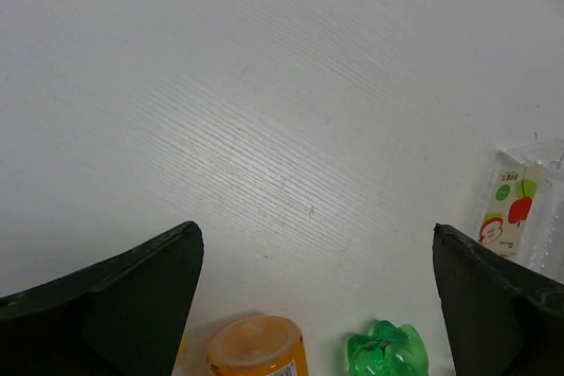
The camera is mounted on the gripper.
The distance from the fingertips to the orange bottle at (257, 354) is 14.8cm.
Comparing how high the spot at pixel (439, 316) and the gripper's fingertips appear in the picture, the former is lower.
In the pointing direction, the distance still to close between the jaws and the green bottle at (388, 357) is 1.5cm.
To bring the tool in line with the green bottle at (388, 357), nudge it right.
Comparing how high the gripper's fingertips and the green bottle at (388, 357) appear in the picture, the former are higher.
